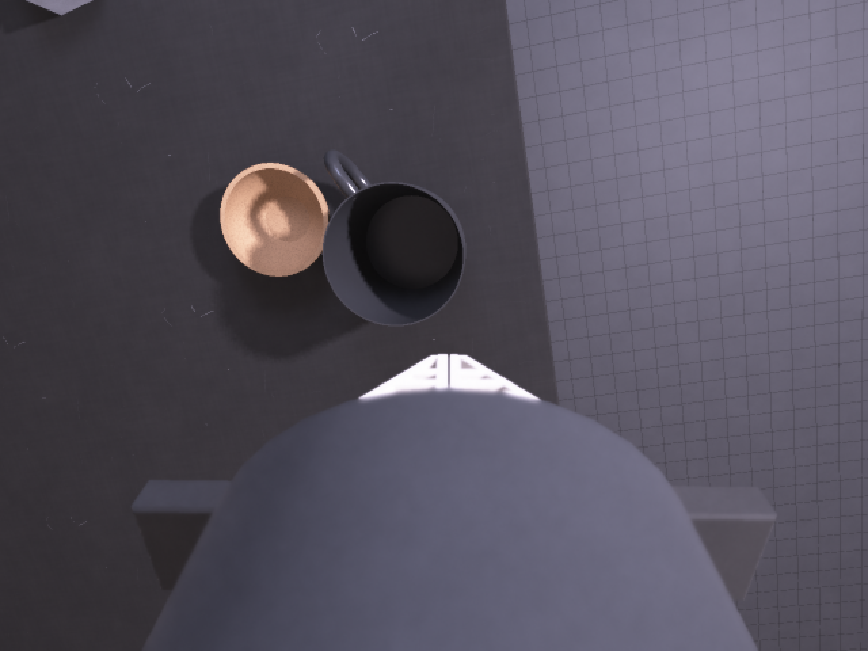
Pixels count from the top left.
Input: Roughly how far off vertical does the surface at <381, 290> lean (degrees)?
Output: about 8°
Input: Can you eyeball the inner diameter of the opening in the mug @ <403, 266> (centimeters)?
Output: about 9 cm
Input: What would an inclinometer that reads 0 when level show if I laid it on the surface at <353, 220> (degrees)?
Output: about 85°
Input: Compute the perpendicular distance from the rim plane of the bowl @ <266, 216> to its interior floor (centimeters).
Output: about 3 cm
